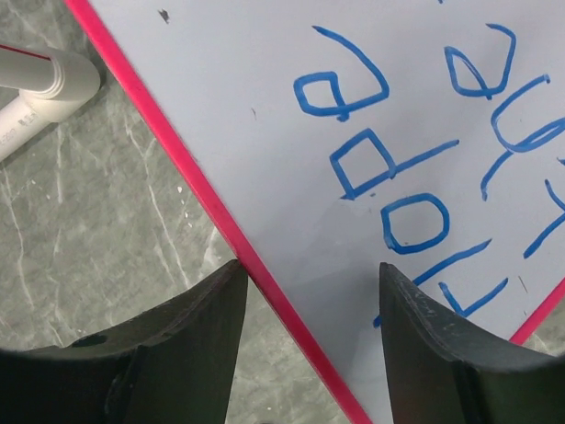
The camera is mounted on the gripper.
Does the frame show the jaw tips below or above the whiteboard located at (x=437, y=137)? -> below
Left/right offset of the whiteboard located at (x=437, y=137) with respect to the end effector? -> 0.052 meters to the right
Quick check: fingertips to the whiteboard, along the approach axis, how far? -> 0.057 meters
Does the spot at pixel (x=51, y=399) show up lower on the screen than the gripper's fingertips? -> yes
